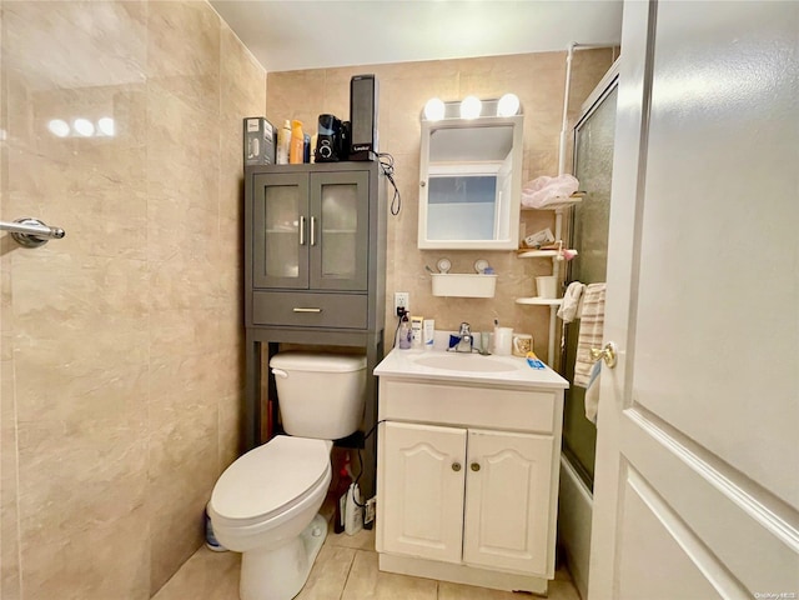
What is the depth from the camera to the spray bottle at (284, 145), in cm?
155.3
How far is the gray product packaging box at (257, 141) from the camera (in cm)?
151.1
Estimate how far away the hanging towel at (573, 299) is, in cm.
125.9
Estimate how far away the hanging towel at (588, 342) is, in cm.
113.5
